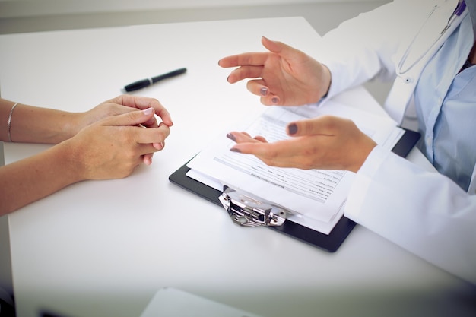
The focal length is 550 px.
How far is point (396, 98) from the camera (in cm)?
90.1
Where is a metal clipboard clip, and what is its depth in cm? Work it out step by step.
Location: (251, 210)
Opposite edges: (218, 198), (284, 220)
Size in the image = √((284 - 218)² + (220 - 198)²) = 70 px
Actual size ≈ 8.3 cm
Depth = focal length · actual size / size in the image = 550 · 8.3 / 70 = 65.2 cm
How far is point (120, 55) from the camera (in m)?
0.976
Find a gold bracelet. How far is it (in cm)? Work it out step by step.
Location: (10, 121)
Opposite edges: (8, 141), (13, 105)
Size in the image = √((13 - 8)² + (141 - 105)²) = 36 px
Actual size ≈ 4.9 cm
Depth = focal length · actual size / size in the image = 550 · 4.9 / 36 = 74.9 cm
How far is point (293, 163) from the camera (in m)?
0.650
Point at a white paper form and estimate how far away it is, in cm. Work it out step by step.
Location: (287, 182)
Opposite edges: (187, 174), (397, 139)
Size in the image = √((397 - 187)² + (174 - 139)²) = 213 px
Actual size ≈ 27.4 cm
Depth = focal length · actual size / size in the image = 550 · 27.4 / 213 = 70.8 cm
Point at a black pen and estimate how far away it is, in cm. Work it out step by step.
Location: (152, 80)
Opposite edges: (124, 89), (186, 69)
Size in the image = √((186 - 124)² + (89 - 69)²) = 65 px
Actual size ≈ 10.5 cm
Depth = focal length · actual size / size in the image = 550 · 10.5 / 65 = 88.8 cm
